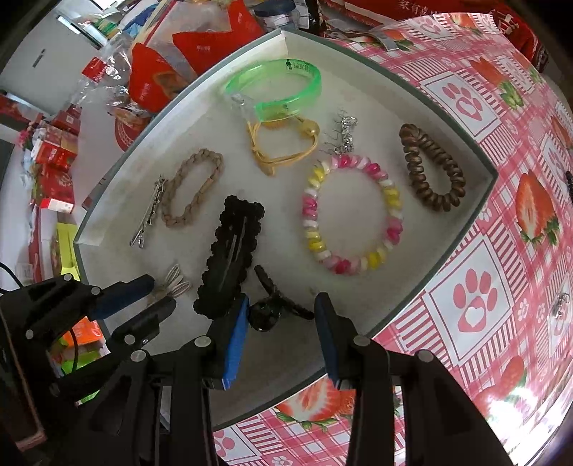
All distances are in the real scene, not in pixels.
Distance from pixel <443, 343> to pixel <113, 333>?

0.213 meters

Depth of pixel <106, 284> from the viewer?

0.165 meters

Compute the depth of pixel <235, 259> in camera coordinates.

0.135 meters

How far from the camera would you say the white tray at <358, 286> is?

0.123 meters

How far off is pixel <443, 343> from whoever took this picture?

0.109 meters

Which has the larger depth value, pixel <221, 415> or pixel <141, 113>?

pixel <141, 113>

